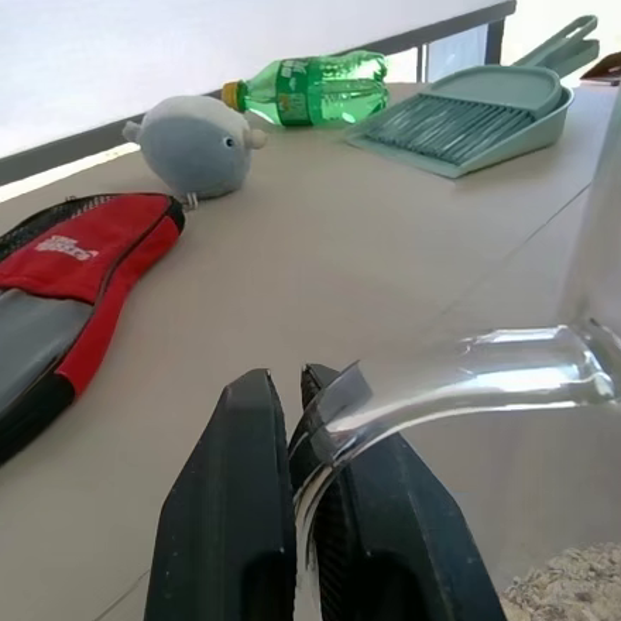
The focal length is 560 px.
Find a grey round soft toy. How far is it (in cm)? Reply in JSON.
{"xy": [194, 144], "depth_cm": 39.5}
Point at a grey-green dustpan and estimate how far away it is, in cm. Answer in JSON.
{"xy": [469, 113], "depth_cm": 44.2}
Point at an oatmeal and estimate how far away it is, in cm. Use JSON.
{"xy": [603, 607], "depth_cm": 12.6}
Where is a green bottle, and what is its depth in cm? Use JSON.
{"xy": [312, 86], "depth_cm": 52.9}
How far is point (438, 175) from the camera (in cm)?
40.8
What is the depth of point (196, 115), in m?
0.39
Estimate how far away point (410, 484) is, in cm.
6.6
